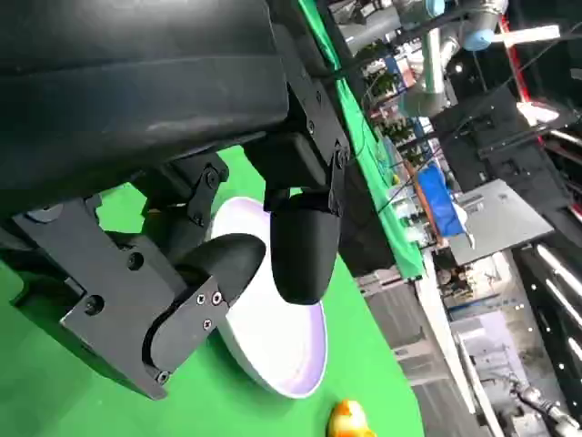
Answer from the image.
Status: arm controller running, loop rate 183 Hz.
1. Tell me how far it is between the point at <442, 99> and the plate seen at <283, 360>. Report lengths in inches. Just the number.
62.5
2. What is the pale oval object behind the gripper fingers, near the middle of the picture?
A white plate or bowl
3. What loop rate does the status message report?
The status message reports a loop rate of 183 Hz.
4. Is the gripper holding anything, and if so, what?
It doesn't look like the gripper is clearly holding anything, though its fingers are right in front of the pale dish.
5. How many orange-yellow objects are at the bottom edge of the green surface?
One
